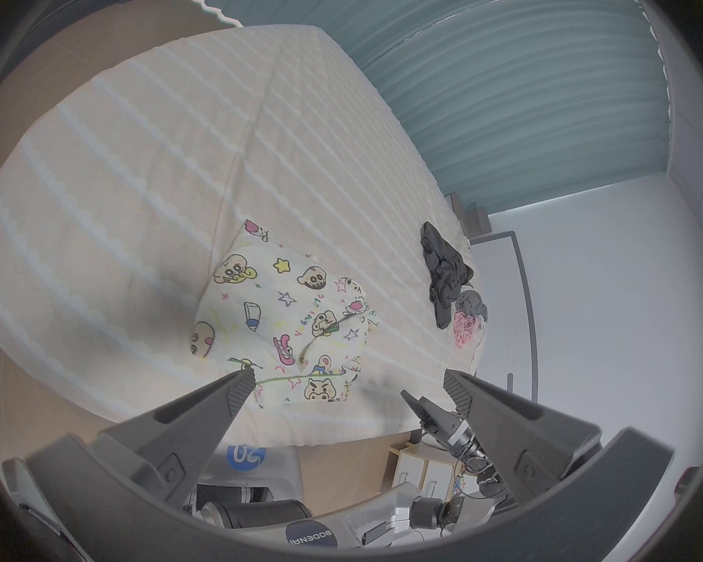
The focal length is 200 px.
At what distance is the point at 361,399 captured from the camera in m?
0.399

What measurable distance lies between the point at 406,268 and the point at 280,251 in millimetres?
474

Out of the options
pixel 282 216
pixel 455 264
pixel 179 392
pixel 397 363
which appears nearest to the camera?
pixel 179 392

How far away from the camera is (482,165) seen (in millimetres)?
1339

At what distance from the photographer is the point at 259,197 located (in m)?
0.296

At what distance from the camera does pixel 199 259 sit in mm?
218

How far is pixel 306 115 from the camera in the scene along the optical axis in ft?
1.338

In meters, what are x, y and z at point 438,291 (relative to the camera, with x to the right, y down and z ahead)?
(0.351, 0.043, 0.777)

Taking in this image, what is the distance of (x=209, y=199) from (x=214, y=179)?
36 mm

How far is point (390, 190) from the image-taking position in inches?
26.45

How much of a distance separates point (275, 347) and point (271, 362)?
2.0cm

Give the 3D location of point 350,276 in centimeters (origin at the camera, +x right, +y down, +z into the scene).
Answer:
(-0.2, -0.9, 43.6)

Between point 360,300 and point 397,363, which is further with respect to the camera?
point 397,363

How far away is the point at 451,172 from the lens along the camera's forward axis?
1498mm

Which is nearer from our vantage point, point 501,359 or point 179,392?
point 179,392

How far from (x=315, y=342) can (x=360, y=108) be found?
845 mm

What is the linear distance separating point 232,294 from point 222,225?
4.21 inches

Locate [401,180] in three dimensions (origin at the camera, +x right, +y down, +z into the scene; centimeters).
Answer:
(21.3, -42.4, 78.1)

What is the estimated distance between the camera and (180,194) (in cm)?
20.4

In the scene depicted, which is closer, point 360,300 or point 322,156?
point 360,300

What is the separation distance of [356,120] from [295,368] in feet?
2.534

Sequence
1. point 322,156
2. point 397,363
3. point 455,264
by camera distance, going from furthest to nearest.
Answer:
point 455,264 → point 397,363 → point 322,156

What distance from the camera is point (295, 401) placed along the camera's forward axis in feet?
0.913
